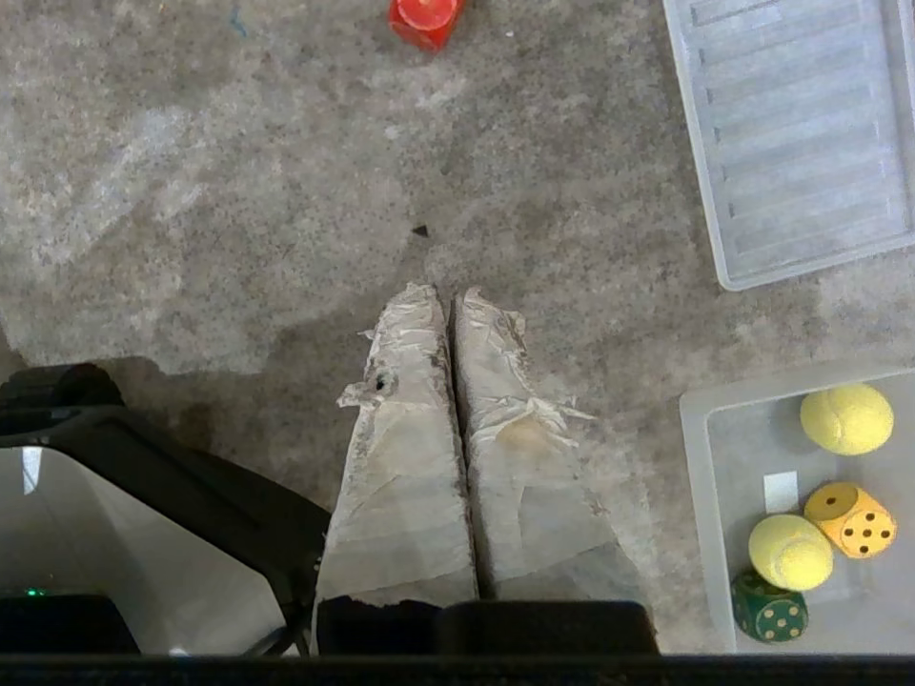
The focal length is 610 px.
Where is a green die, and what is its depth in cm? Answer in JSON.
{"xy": [769, 607], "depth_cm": 55.0}
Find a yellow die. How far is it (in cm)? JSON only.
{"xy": [849, 519], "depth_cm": 52.7}
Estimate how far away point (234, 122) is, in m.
0.543
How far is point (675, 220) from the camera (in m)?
0.535
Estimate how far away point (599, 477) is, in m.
0.588
